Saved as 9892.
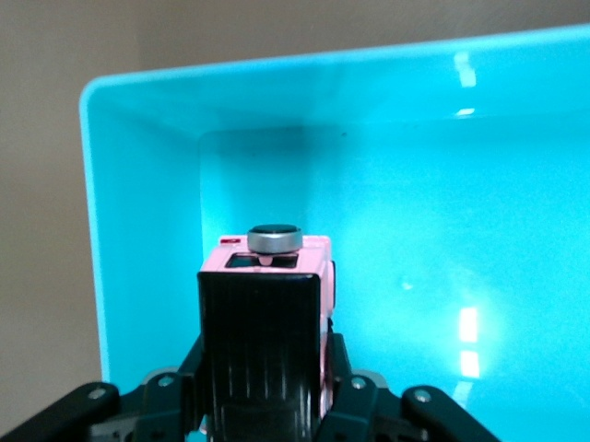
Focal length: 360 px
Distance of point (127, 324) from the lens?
~190 mm
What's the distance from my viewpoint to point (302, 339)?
~125 mm
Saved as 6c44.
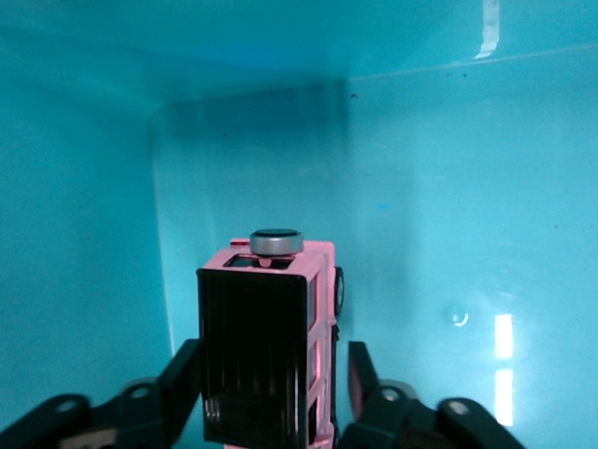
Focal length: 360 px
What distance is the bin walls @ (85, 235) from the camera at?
~153 mm
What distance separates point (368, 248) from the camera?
~171 mm
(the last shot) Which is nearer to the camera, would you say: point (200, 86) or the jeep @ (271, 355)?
the jeep @ (271, 355)
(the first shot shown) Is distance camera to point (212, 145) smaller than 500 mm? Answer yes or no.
yes
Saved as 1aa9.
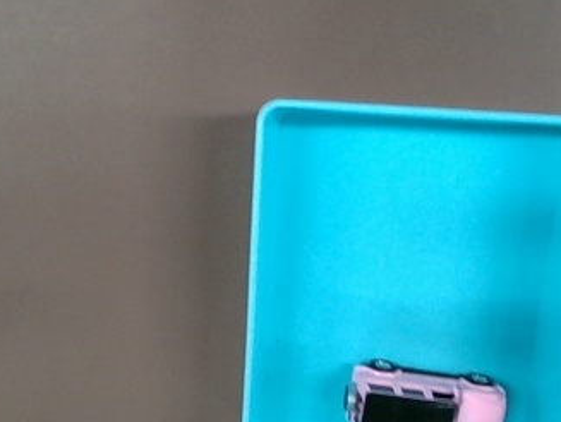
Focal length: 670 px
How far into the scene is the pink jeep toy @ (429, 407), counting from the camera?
~504 mm
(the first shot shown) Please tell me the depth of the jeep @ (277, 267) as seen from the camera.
~131 mm
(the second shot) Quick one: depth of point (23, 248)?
~129 mm
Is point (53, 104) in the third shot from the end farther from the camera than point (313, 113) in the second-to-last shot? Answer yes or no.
yes
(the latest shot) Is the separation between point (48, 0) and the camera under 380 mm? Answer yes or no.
no
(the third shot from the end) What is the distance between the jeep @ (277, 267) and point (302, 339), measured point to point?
~27 mm
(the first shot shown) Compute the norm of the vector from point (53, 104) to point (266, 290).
~278 mm
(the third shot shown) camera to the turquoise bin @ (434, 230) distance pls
~529 mm
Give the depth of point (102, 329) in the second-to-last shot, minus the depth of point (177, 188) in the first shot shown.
-85 mm
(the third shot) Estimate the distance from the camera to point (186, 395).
~565 mm
